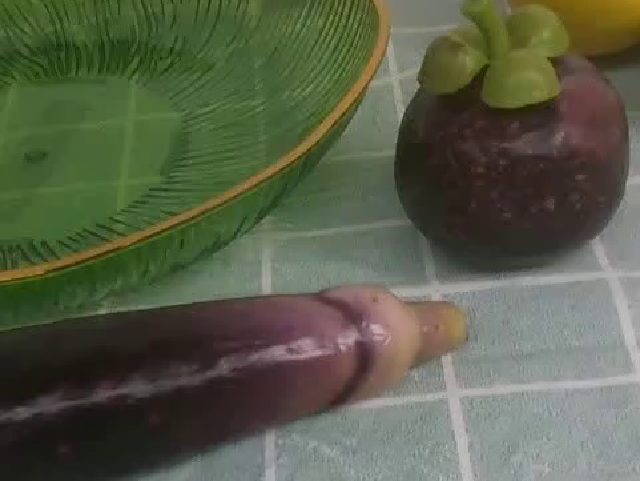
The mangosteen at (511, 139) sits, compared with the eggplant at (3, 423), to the right in the photo.
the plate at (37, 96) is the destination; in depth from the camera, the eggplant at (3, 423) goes farther
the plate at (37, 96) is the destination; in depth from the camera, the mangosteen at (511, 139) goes farther
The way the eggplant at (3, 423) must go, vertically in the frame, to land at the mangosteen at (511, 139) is up.
